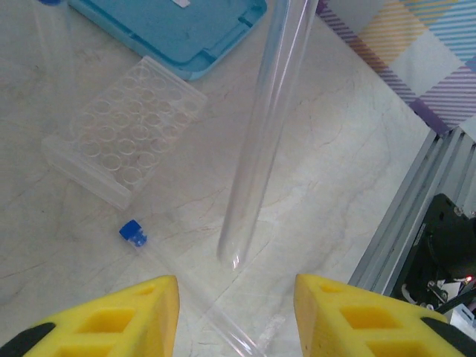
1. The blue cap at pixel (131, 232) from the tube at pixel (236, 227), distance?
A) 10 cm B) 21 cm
A
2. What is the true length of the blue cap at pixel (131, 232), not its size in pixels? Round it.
2 cm
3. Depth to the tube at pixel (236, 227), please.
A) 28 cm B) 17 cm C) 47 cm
A
